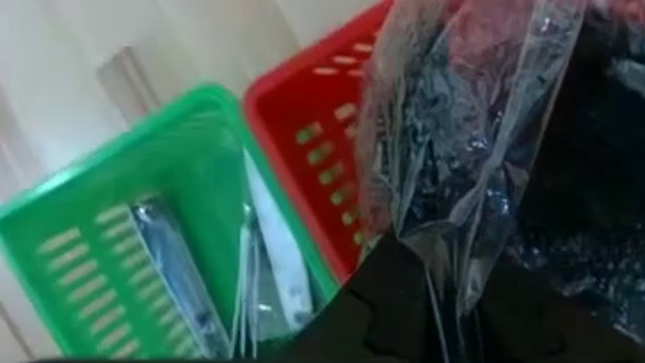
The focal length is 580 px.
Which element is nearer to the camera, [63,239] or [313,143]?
[313,143]

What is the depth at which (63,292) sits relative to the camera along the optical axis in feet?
0.737

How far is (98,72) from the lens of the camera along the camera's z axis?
25.1 centimetres

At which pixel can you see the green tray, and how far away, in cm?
(75, 237), 23.5 cm

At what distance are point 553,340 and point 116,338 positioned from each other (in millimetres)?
206

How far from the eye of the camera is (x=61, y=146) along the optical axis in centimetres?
27.0

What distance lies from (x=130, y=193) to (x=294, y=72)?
11.9 cm

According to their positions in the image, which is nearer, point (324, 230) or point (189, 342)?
point (324, 230)

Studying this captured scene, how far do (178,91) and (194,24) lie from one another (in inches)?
1.13

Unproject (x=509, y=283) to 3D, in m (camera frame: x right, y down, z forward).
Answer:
(0.025, 0.014, 0.076)

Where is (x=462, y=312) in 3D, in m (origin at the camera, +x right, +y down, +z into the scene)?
(0.020, 0.018, 0.081)

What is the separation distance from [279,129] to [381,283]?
94 mm

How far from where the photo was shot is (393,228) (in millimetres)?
98

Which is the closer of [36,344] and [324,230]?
[324,230]

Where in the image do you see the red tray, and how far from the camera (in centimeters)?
(297, 123), 16.8 centimeters

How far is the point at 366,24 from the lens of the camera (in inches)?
5.71

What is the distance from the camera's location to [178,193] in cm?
25.2

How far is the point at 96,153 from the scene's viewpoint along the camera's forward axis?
18.6 centimetres

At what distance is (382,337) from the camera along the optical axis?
0.208ft
